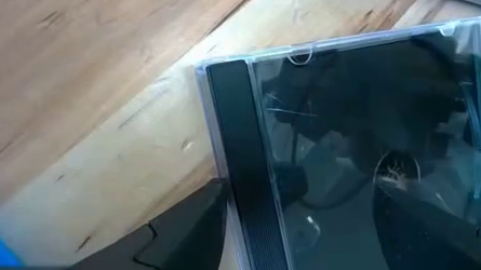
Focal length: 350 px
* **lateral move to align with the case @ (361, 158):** right: 2.4 cm
